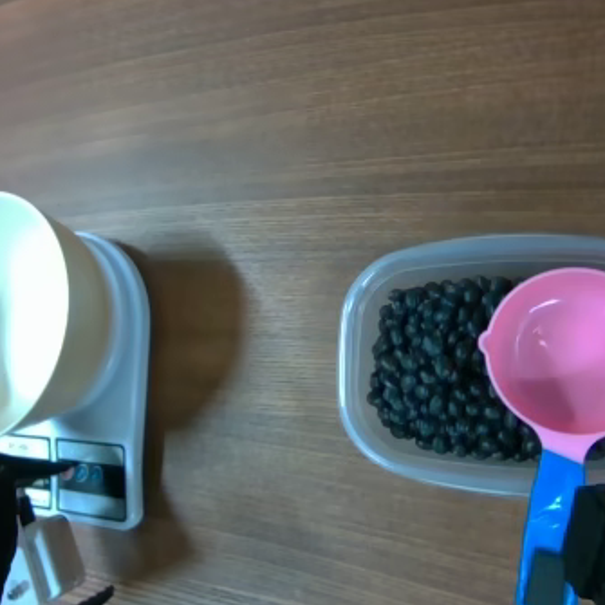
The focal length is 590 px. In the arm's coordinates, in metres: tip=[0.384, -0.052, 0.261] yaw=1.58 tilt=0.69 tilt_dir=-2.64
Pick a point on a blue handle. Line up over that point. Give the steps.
Blue handle: pixel (562, 472)
Where the gripper would land: (460, 433)
Gap right in the picture ≈ 0.046 m
Gap up in the picture ≈ -0.013 m
Picture right, in the arm's axes = (cos(yaw), sin(yaw)) = (cos(1.58), sin(1.58)) = (-0.009, 1.000)
Picture up, in the arm's axes = (-sin(yaw), cos(yaw)) = (-1.000, -0.009)
Move = gap right * picture right + gap up * picture up = 0.046 * (-0.009, 1.000) + (-0.013) * (-1.000, -0.009) = (0.013, 0.046) m
Target = tip + move = (0.384, -0.052) + (0.013, 0.046) = (0.397, -0.006) m
Length of the move = sqrt(0.013^2 + 0.046^2) = 0.048 m
Lined up already (within 0.02 m)? 0.048 >= 0.02, so no
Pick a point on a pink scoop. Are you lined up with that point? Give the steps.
Pink scoop: pixel (573, 342)
Where the gripper would land: (460, 433)
Gap right in the picture ≈ 0.054 m
Gap up in the picture ≈ 0.044 m
Picture right, in the arm's axes = (cos(yaw), sin(yaw)) = (cos(1.58), sin(1.58)) = (-0.009, 1.000)
Picture up, in the arm's axes = (-sin(yaw), cos(yaw)) = (-1.000, -0.009)
Move = gap right * picture right + gap up * picture up = 0.054 * (-0.009, 1.000) + 0.044 * (-1.000, -0.009) = (-0.044, 0.054) m
Target = tip + move = (0.384, -0.052) + (-0.044, 0.054) = (0.340, 0.002) m
Length of the move = sqrt((-0.044)^2 + 0.054^2) = 0.070 m
Lined up (within 0.02 m)? 0.070 >= 0.02, so no
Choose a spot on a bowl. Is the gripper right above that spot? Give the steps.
Bowl: pixel (513, 255)
Where the gripper would land: (460, 433)
Gap right in the picture ≈ 0.031 m
Gap up in the picture ≈ 0.086 m
Picture right, in the arm's axes = (cos(yaw), sin(yaw)) = (cos(1.58), sin(1.58)) = (-0.009, 1.000)
Picture up, in the arm's axes = (-sin(yaw), cos(yaw)) = (-1.000, -0.009)
Move = gap right * picture right + gap up * picture up = 0.031 * (-0.009, 1.000) + 0.086 * (-1.000, -0.009) = (-0.086, 0.030) m
Target = tip + move = (0.384, -0.052) + (-0.086, 0.030) = (0.298, -0.022) m
Length of the move = sqrt((-0.086)^2 + 0.030^2) = 0.091 m
Lined up (within 0.02 m)? 0.091 >= 0.02, so no
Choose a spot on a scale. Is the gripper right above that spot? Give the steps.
Scale: pixel (93, 436)
Where the gripper would land: (460, 433)
Gap right in the picture ≈ -0.266 m
Gap up in the picture ≈ -0.013 m
Picture right, in the arm's axes = (cos(yaw), sin(yaw)) = (cos(1.58), sin(1.58)) = (-0.009, 1.000)
Picture up, in the arm's axes = (-sin(yaw), cos(yaw)) = (-1.000, -0.009)
Move = gap right * picture right + gap up * picture up = -0.266 * (-0.009, 1.000) + (-0.013) * (-1.000, -0.009) = (0.015, -0.266) m
Target = tip + move = (0.384, -0.052) + (0.015, -0.266) = (0.399, -0.318) m
Length of the move = sqrt(0.015^2 + (-0.266)^2) = 0.266 m
Lined up (within 0.02 m)? 0.266 >= 0.02, so no
